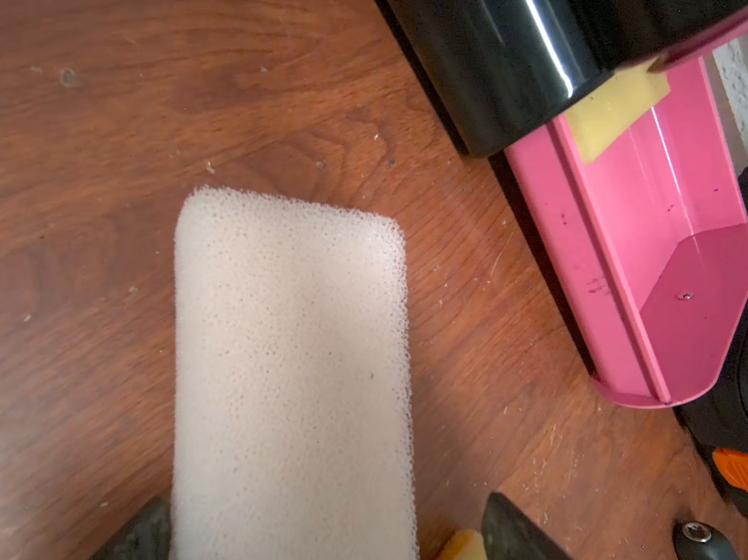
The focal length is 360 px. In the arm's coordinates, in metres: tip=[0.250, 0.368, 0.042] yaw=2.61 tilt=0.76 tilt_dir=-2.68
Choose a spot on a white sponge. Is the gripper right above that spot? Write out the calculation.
White sponge: pixel (288, 387)
Where the gripper would land: (318, 507)
Gap right in the image ≈ -0.010 m
Gap up in the image ≈ 0.031 m
Image right, in the arm's axes = (cos(yaw), sin(yaw)) = (cos(2.61), sin(2.61)) = (-0.862, 0.507)
Image up, in the arm's axes = (-sin(yaw), cos(yaw)) = (-0.507, -0.862)
Move = gap right × image right + gap up × image up = -0.010 × (-0.862, 0.507) + 0.031 × (-0.507, -0.862) = (-0.007, -0.032) m
New position = tip + move = (0.250, 0.368) + (-0.007, -0.032) = (0.243, 0.336) m
Length of the move = √((-0.007)² + (-0.032)²) = 0.033 m
Lined up (within 0.02 m)? 0.033 ≥ 0.02, so no
